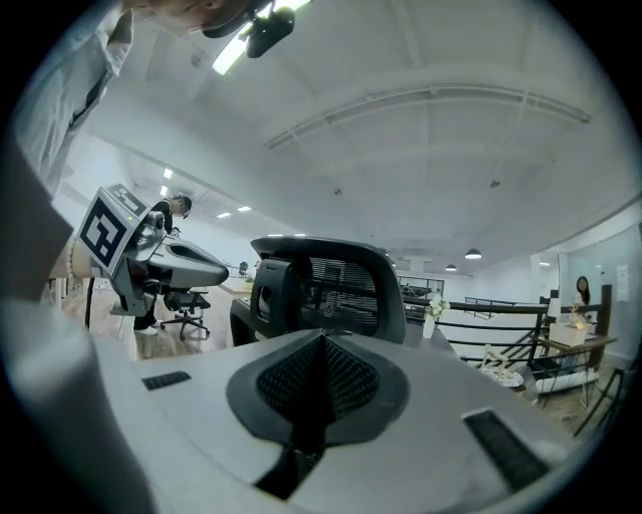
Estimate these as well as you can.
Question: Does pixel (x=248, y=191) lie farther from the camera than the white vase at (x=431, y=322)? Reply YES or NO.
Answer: YES

